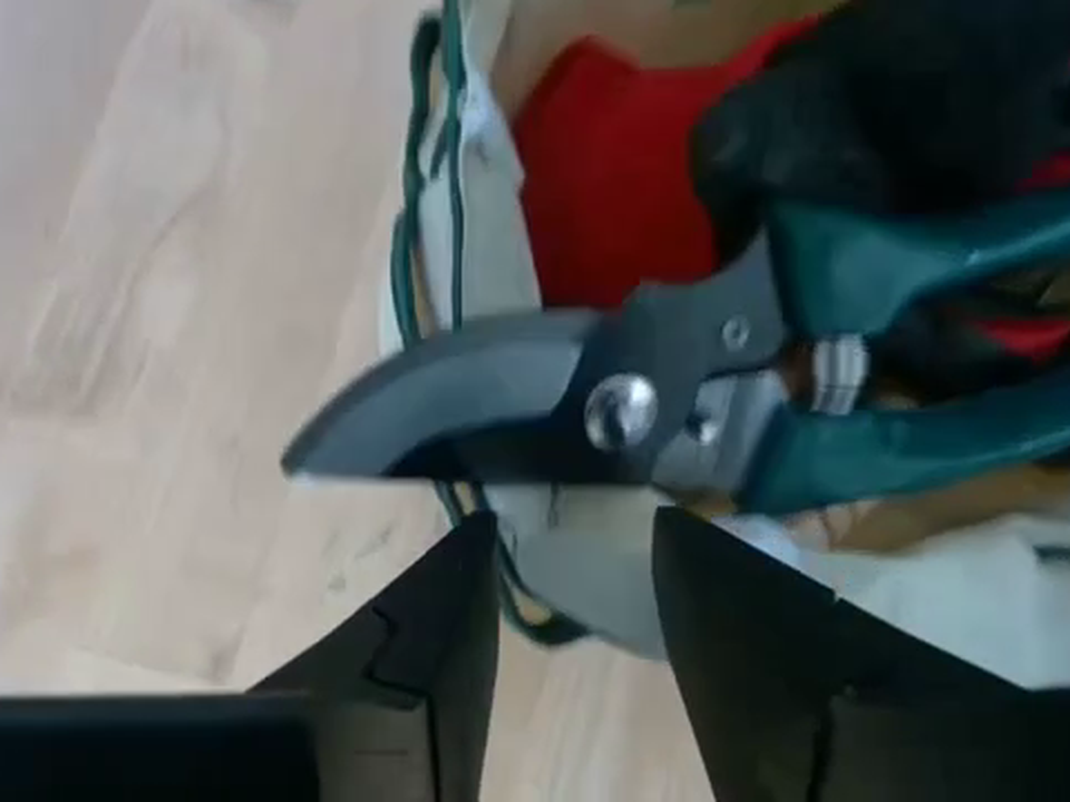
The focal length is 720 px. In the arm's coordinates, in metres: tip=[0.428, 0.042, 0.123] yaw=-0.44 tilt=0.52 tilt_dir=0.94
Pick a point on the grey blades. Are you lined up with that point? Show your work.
Grey blades: at (451, 413)
Going straight down, the gripper lands at: (559, 533)
Error right in the picture ≈ -0.018 m
Error up in the picture ≈ 0.019 m
Picture right, in the arm's axes = (cos(yaw), sin(yaw)) = (cos(-0.44), sin(-0.44)) = (0.905, -0.426)
Picture up, in the arm's axes = (-sin(yaw), cos(yaw)) = (0.426, 0.905)
Move = error right × picture right + error up × picture up = -0.018 × (0.905, -0.426) + 0.019 × (0.426, 0.905) = (-0.008, 0.025) m
Goal = tip + move = (0.428, 0.042) + (-0.008, 0.025) = (0.420, 0.067) m
Length of the move = √((-0.008)² + 0.025²) = 0.026 m
Lined up (within 0.02 m)? 0.026 ≥ 0.02, so no
